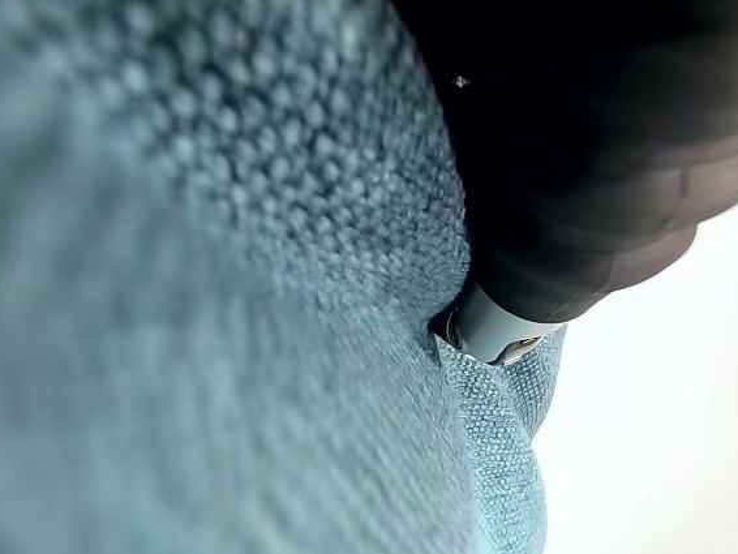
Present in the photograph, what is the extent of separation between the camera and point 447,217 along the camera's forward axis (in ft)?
0.23

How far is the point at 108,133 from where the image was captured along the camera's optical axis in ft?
0.16

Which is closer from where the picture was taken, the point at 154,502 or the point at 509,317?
the point at 154,502

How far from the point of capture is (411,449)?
0.07 m

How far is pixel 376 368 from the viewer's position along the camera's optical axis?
2.73 inches

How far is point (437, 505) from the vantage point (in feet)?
0.25

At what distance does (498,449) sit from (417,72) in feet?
0.31

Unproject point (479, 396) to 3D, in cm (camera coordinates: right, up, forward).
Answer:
(3.0, -3.3, 10.9)

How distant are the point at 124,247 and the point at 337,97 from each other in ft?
0.10

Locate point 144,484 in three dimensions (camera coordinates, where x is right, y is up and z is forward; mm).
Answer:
(-24, -22, 43)

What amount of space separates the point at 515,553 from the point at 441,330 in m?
0.07

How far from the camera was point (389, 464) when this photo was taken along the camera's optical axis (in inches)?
2.64

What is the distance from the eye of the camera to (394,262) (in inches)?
2.73

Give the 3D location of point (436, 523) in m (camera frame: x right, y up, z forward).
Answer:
(0.013, -0.047, 0.074)

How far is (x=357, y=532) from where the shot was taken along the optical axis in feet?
0.19

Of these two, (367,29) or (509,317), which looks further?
(509,317)

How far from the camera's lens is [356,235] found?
0.207 feet

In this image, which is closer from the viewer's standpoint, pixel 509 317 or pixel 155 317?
pixel 155 317

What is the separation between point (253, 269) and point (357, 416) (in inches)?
1.10

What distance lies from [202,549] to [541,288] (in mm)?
61
